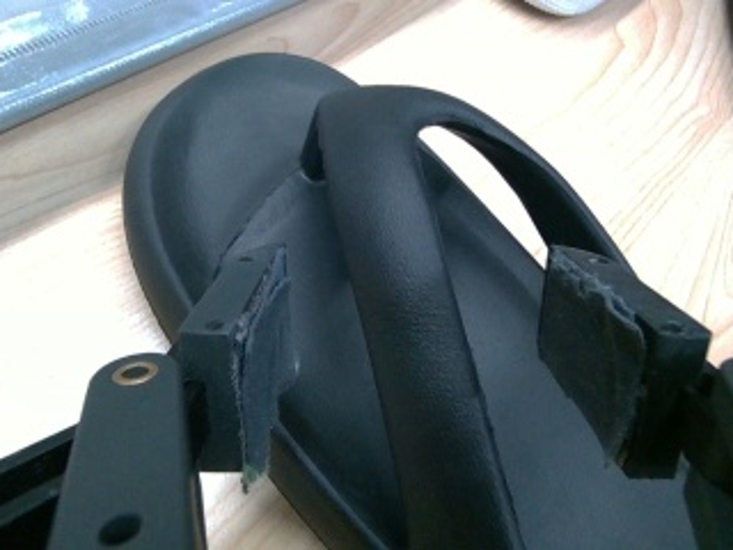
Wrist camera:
**How far away does the spot at (699, 143) sit from the point where this was shot?**
26.6 centimetres

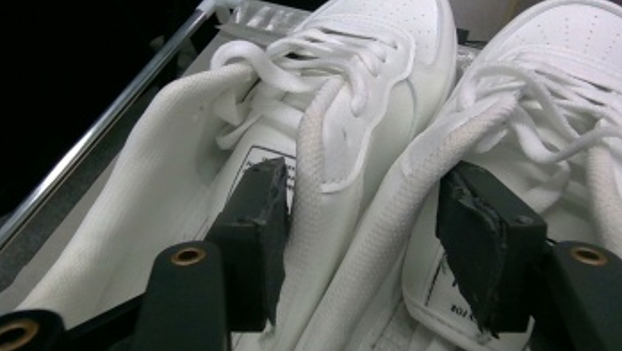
**How far away does the spot at (400, 193) sit from the point where this was shot?**
9.2 centimetres

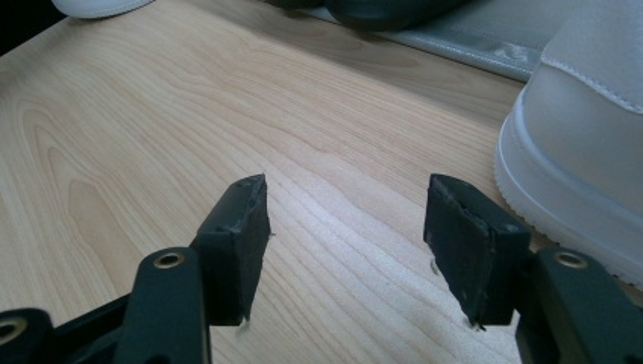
**How far away does the spot at (437, 228) sit from the point where this was shot?**
9.4 centimetres

